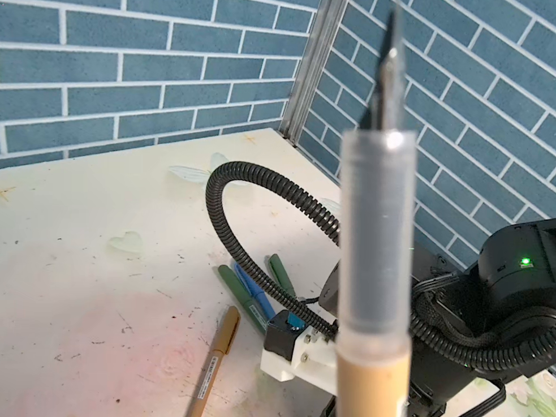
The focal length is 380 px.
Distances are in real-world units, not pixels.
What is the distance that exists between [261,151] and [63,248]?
0.36 meters

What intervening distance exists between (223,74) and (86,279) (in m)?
0.36

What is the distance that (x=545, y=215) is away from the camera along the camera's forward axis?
54.7 cm

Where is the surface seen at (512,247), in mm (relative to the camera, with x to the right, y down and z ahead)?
(139, 21, 200)

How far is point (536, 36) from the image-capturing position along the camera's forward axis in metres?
0.51

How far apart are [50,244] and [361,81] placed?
0.54 m

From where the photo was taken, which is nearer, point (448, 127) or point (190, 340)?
point (190, 340)

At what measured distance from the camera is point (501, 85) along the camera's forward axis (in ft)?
1.82

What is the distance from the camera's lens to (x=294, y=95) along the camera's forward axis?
0.81 m

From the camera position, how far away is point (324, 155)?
0.84m

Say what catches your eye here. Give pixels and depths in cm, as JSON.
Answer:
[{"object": "spare pen", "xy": [212, 372], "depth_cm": 38.4}]

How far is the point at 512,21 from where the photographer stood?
528 mm

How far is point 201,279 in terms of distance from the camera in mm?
480

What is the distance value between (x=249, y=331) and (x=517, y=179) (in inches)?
18.83

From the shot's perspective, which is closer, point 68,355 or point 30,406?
point 30,406

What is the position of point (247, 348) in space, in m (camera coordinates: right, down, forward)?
(-0.030, 0.146, 0.425)

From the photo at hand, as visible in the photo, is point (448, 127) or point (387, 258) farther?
point (448, 127)

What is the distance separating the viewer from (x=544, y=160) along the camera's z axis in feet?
1.75
